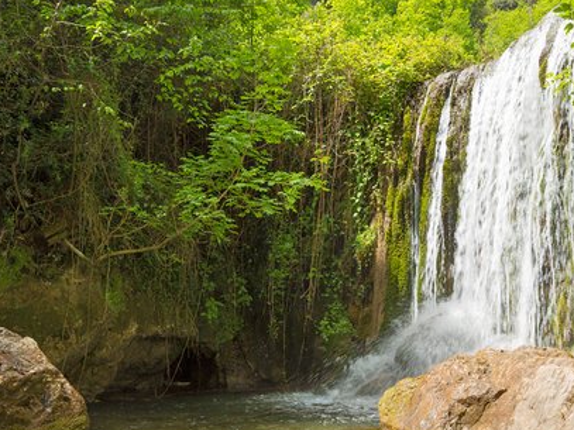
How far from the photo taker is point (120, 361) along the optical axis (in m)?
9.38

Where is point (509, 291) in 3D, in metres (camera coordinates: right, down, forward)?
(2.72, 0.93, 7.94)

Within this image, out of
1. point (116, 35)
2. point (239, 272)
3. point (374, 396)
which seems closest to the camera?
point (116, 35)

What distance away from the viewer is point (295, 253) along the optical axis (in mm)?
10572

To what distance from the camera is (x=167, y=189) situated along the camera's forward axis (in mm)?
8596

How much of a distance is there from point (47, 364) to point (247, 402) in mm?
3150

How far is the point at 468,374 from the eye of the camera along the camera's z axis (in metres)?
5.36

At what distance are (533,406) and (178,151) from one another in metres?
7.08

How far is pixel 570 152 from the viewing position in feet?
24.2

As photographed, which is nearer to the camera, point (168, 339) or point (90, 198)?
point (90, 198)

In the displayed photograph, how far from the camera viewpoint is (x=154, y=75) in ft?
32.3

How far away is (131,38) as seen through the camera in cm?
911

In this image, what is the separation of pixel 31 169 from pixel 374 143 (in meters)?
5.20

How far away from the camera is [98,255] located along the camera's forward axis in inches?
337

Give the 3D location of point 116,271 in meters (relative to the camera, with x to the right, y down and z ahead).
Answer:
(-2.28, 0.76, 9.10)

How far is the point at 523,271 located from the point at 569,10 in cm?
385

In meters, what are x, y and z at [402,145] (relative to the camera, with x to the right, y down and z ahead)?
(1.87, -1.11, 10.63)

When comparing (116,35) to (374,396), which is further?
(374,396)

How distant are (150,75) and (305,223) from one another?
10.8ft

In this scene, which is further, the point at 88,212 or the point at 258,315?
the point at 258,315

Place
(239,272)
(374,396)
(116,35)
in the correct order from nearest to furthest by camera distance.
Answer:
(116,35) < (374,396) < (239,272)

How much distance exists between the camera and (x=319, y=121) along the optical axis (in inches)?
435

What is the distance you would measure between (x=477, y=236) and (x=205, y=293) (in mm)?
4114
